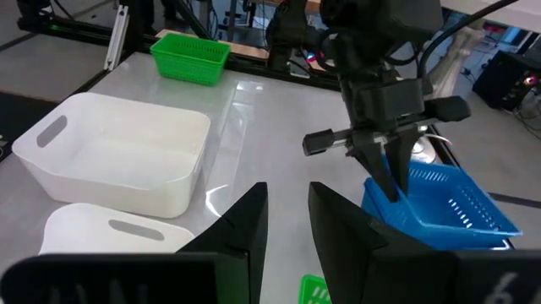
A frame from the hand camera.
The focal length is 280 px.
(1) What's the sideways direction that gets the gripper in line with the white basket seen at column 89, row 228?
Solution: left
(2) Quick one: in the image, is the blue basket seen at column 448, row 214 right of the white basket seen at column 89, row 228 or left of it?
Solution: right
(3) The white basket seen at column 89, row 228 is where the blue basket seen at column 448, row 214 needs to go. Does it have to move closer to the camera or farther from the camera?
Solution: closer
